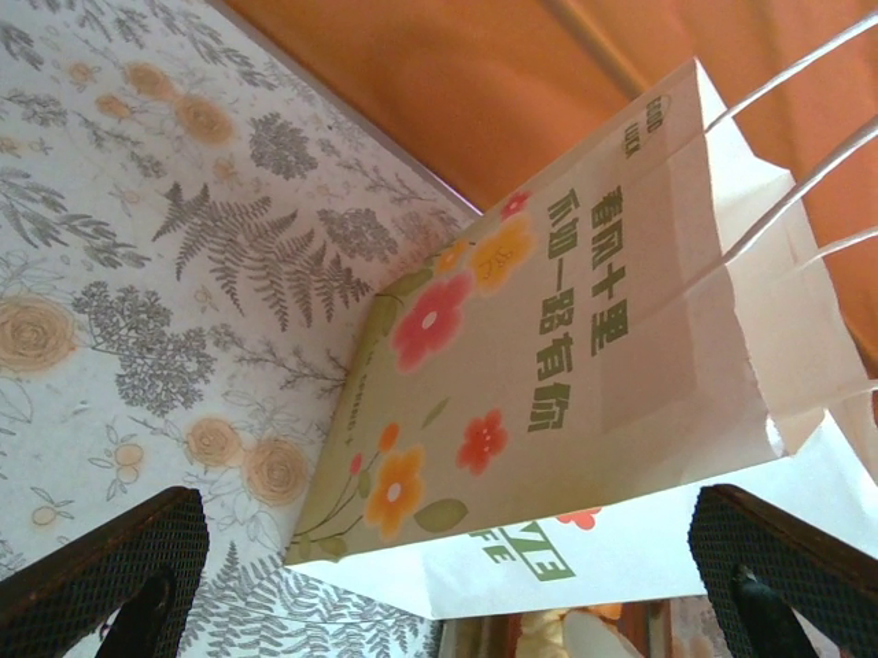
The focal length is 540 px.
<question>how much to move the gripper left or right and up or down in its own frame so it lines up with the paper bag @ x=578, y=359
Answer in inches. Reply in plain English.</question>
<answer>Aligning the claw with the paper bag @ x=578, y=359 in the gripper frame takes 1.9 in to the right and 1.0 in down.</answer>
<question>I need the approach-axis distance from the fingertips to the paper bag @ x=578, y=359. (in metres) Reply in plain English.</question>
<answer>Depth-wise, along the approach, the paper bag @ x=578, y=359 lies in front of the fingers by 0.101 m.</answer>
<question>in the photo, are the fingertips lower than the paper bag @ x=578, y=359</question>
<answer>Yes.</answer>
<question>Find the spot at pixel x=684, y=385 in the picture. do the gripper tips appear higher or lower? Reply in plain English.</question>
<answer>The gripper tips are lower in the picture.</answer>
